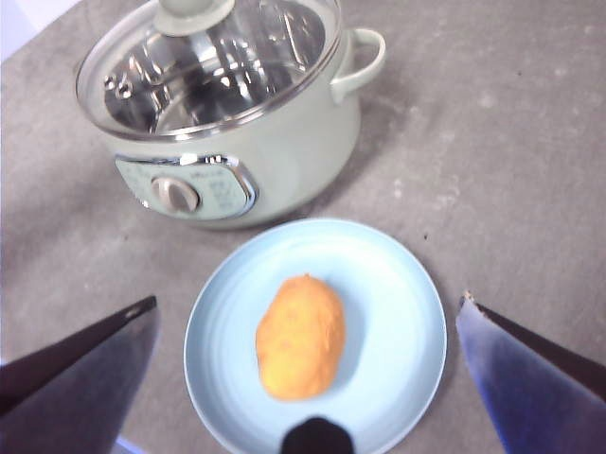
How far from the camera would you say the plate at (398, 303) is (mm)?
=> About 346 mm.
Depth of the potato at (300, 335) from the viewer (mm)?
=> About 294 mm.
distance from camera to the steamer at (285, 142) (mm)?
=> About 343 mm.
